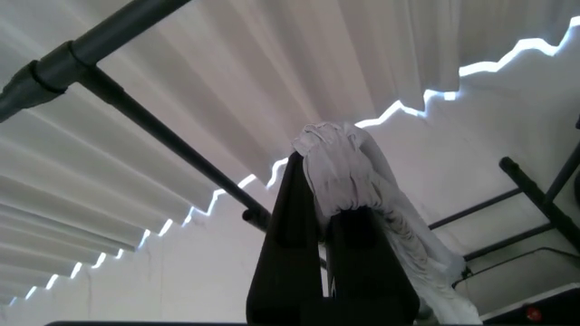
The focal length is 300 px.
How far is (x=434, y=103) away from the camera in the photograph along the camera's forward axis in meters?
1.332

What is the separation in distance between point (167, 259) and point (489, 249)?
1.441 metres

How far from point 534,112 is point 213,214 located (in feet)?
4.891

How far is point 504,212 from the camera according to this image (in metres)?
1.017

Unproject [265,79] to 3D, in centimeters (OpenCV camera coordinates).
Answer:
(-8.1, -31.3, 108.6)

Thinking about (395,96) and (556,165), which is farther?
(395,96)

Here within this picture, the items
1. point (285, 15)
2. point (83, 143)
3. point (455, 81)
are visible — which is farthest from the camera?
point (455, 81)

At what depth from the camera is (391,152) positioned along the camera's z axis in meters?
1.301

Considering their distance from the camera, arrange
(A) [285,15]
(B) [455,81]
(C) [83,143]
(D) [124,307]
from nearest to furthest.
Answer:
1. (A) [285,15]
2. (C) [83,143]
3. (B) [455,81]
4. (D) [124,307]

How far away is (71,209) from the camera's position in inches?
52.86

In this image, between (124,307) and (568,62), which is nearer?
(568,62)

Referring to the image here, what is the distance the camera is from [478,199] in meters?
1.072

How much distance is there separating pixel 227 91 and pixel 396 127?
0.776 meters

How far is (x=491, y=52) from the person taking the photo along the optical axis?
124.9 cm

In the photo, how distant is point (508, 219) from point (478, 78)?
2.141ft

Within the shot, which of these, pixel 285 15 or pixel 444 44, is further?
pixel 444 44

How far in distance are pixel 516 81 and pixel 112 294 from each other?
2.212 meters

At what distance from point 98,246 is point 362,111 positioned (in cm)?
157.0

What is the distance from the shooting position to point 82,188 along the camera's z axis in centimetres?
125.9

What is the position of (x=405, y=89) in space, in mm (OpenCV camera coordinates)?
(513, -326, 1276)

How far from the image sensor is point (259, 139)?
52.87 inches

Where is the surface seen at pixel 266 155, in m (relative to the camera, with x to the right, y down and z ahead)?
(-0.102, -0.042, 1.437)

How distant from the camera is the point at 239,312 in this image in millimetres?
1233
